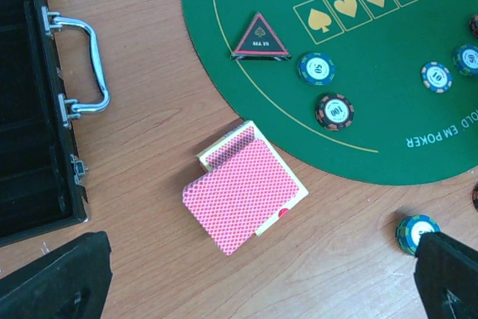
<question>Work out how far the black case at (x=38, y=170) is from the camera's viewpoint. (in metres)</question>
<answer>Close to 0.284 m.</answer>
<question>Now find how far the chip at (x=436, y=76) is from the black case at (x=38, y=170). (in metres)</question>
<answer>That's roughly 0.436 m.</answer>
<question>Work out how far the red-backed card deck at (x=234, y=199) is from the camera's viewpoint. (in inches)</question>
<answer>That's 11.6 in.</answer>
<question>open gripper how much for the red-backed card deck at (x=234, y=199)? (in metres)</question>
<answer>About 0.089 m, judging by the image.</answer>
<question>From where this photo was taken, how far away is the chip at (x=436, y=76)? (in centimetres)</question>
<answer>Estimated at 40.3 cm.</answer>
